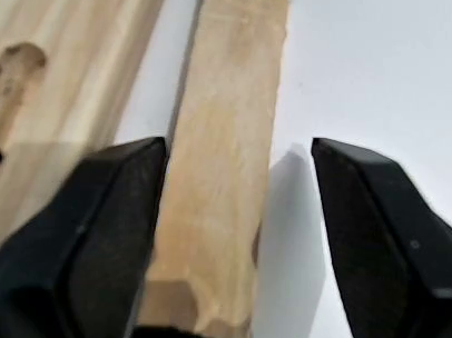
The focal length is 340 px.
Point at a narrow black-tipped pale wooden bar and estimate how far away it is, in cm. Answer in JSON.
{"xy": [243, 42], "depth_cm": 10.3}
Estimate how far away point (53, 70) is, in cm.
9.7
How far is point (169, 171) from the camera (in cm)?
8.9
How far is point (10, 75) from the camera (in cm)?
9.6
